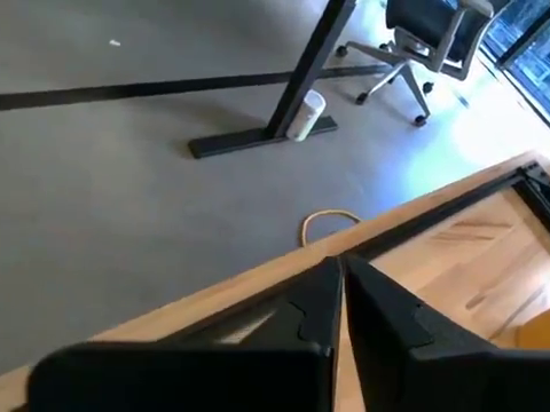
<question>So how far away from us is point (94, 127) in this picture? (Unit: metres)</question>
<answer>Roughly 1.35 meters</answer>
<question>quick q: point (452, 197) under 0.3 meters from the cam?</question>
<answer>No</answer>
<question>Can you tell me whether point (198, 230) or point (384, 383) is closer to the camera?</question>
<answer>Point (384, 383)</answer>
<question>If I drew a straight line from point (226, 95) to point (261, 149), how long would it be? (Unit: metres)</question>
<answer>Roughly 0.32 meters</answer>
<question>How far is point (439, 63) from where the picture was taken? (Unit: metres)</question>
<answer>Roughly 1.75 meters</answer>
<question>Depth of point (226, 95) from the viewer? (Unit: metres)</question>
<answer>Roughly 1.67 meters</answer>
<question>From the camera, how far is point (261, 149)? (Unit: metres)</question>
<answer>Roughly 1.57 meters</answer>
